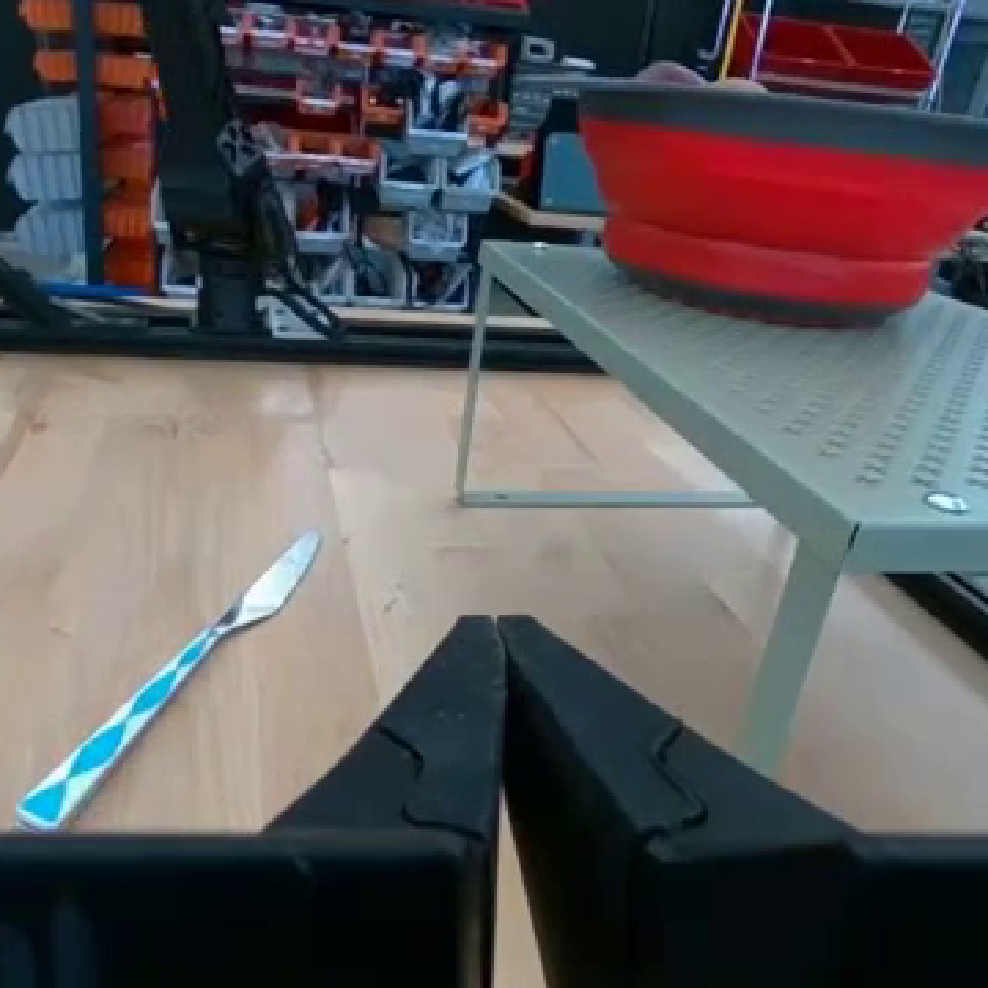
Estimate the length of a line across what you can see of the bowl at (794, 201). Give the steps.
Physical size ~ 8.6 cm
Edge pixels: (798, 321), (824, 100)
Size in the image = sqrt((824 - 798)**2 + (321 - 100)**2) = 223 px
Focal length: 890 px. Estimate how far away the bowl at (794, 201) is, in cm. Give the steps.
Depth = focal length * physical size / size in the image = 890 * 8.6 / 223 = 34.3 cm
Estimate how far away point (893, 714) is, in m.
0.383
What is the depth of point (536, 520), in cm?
51.9
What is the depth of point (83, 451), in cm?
54.4
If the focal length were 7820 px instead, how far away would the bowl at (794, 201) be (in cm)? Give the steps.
Depth = focal length * physical size / size in the image = 7820 * 8.6 / 223 = 301.6 cm
